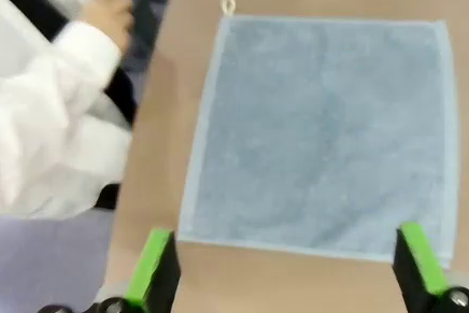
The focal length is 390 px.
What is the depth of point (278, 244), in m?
0.463
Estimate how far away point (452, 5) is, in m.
0.549
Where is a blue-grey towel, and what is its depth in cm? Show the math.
Pixel: (324, 148)
Edges: (197, 125), (456, 144)
Apparent span = sqrt((456 - 197)^2 + (144 - 125)^2) = 260 px
True span ≈ 34.9 cm
Distance from the camera = focal length * true span / apparent span = 390 * 34.9 / 260 = 52.4 cm
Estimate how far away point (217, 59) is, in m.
0.569
